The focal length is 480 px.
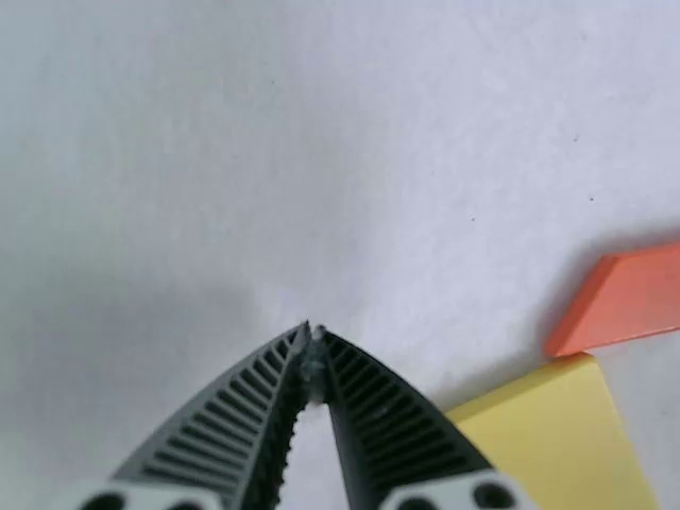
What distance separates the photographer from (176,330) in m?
0.14

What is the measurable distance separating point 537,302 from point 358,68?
0.09 meters

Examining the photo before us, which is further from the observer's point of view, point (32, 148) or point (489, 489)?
point (32, 148)

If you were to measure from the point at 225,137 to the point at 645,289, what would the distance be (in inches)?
5.09

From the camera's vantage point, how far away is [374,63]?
0.473 ft

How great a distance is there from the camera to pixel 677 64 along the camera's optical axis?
0.15 m

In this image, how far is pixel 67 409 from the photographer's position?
0.14 meters

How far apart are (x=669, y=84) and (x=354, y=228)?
4.23 inches

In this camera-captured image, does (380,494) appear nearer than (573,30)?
Yes

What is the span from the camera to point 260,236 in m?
0.14

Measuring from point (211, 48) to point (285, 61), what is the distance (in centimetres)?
2.2

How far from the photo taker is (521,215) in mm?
146

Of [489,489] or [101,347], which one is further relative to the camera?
[101,347]

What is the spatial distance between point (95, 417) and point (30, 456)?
0.02m

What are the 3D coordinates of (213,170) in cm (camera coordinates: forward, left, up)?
(14.2, 3.8, 2.6)

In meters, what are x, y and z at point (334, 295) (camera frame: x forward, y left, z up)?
(0.144, 0.002, -0.012)

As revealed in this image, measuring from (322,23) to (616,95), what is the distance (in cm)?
9.2

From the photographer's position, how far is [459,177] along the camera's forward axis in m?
0.14

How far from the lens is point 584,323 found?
138mm

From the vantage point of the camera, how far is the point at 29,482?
0.14 metres

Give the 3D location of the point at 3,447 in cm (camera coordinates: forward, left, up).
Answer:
(14.0, 9.9, -5.6)
